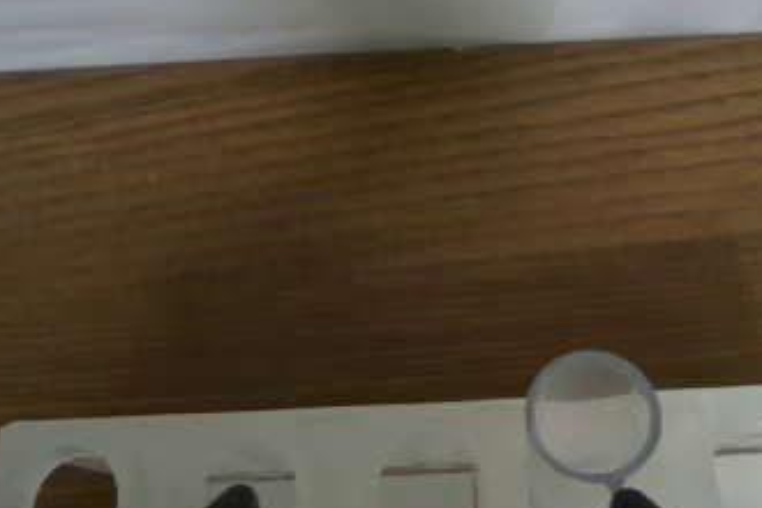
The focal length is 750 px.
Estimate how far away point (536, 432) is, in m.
0.132
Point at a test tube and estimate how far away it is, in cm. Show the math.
Pixel: (594, 421)
Edge pixels: (529, 442), (656, 442)
Size in pixels = 656 - 529 = 127 px
Real size ≈ 2.2 cm
Distance = focal length × real size / size in pixels = 750 × 2.2 / 127 = 13.0 cm
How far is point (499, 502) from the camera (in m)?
0.129
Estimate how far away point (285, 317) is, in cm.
23.6
